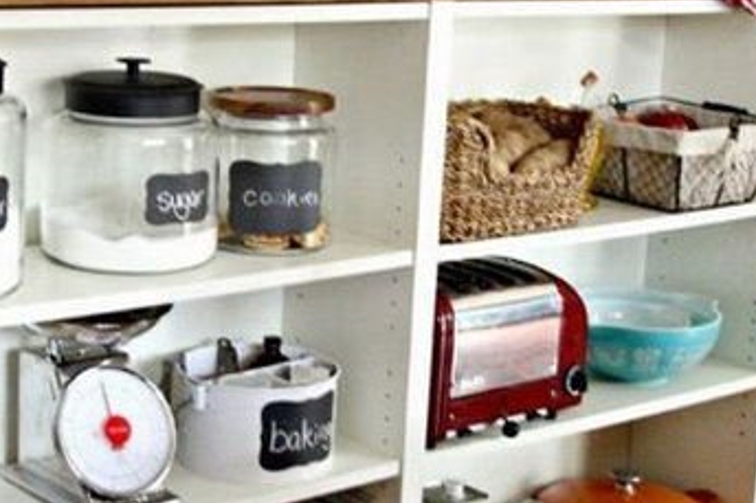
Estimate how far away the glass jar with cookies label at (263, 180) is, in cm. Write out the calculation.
Opposite edges: (271, 86), (271, 253)
True span ≈ 21.6 cm
Span in pixels = 253 - 86 = 167 px
Focal length ≈ 1790 px
Distance from the camera = focal length · true span / span in pixels = 1790 · 21.6 / 167 = 231.5 cm
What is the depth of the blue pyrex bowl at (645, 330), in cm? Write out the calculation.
Opposite edges: (588, 336), (720, 336)
True span ≈ 21.1 cm
Span in pixels = 720 - 588 = 132 px
Distance from the camera = focal length · true span / span in pixels = 1790 · 21.1 / 132 = 286.1 cm
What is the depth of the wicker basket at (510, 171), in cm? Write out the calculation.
Opposite edges: (443, 171), (596, 171)
True span ≈ 21.5 cm
Span in pixels = 596 - 443 = 153 px
Distance from the camera = focal length · true span / span in pixels = 1790 · 21.5 / 153 = 251.5 cm
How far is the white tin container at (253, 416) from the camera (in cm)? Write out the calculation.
Opposite edges: (167, 396), (338, 396)
True span ≈ 22.3 cm
Span in pixels = 338 - 167 = 171 px
Distance from the camera = focal length · true span / span in pixels = 1790 · 22.3 / 171 = 233.4 cm
